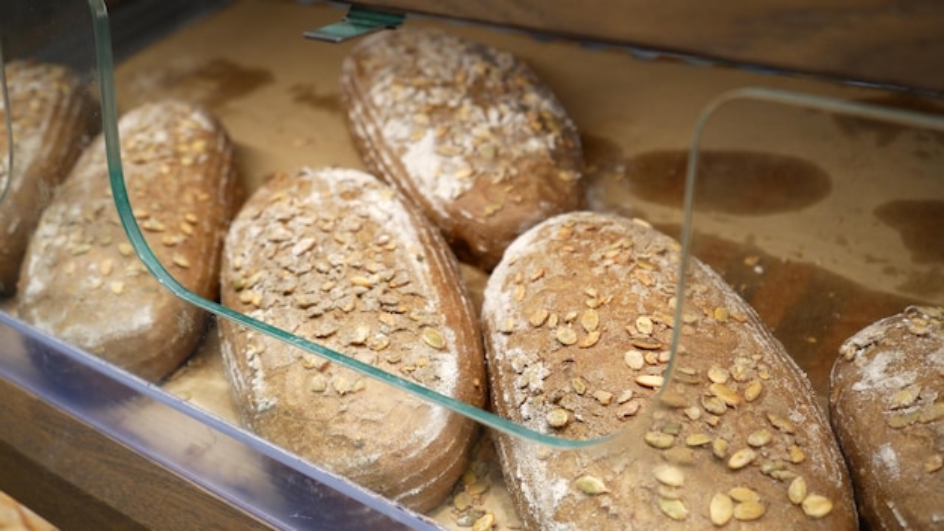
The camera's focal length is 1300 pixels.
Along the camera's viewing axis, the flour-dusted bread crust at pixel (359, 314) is 757 mm out.
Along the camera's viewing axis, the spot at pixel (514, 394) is 706 mm out.
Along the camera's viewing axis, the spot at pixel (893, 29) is 609 mm out.
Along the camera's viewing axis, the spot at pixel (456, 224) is 871 mm out.
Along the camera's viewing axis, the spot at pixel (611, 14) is 682 mm out.
